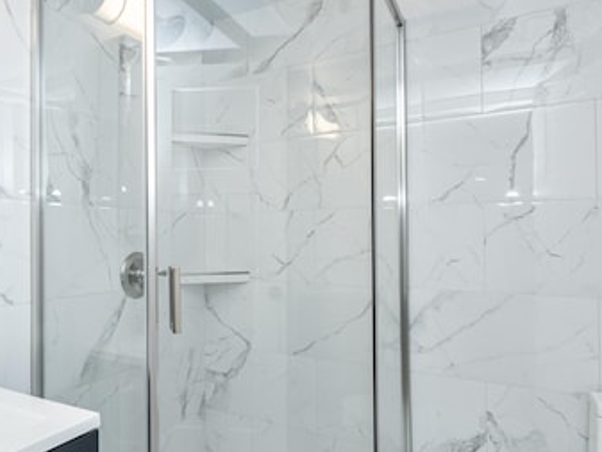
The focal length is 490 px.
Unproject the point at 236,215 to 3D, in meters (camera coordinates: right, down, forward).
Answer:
(-0.23, -0.04, 1.70)

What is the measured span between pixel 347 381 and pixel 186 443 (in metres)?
0.58

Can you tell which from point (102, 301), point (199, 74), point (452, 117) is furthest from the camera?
point (452, 117)

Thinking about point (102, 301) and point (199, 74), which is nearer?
point (102, 301)

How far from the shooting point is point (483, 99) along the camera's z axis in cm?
180

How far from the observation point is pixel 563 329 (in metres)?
1.70

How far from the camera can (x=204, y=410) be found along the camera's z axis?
1.72 m

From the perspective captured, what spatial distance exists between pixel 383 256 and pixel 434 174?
39 centimetres

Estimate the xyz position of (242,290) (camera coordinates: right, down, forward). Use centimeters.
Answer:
(-22, 23, 176)

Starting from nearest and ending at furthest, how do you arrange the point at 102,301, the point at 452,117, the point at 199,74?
1. the point at 102,301
2. the point at 199,74
3. the point at 452,117

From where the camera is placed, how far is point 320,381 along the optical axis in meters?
1.78

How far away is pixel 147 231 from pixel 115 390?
0.47m

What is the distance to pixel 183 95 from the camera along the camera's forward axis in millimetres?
1418

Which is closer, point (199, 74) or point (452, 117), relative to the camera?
point (199, 74)

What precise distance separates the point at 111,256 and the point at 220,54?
775 millimetres

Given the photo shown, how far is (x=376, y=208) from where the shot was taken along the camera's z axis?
63.8 inches

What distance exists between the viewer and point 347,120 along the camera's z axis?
1.69 meters

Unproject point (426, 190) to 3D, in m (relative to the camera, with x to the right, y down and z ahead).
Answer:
(0.43, -0.13, 1.86)

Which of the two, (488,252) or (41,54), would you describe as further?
(488,252)

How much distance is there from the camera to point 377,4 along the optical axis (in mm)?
1647

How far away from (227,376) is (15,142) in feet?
3.53

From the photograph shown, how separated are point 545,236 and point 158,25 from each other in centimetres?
136

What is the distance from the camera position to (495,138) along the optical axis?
178cm
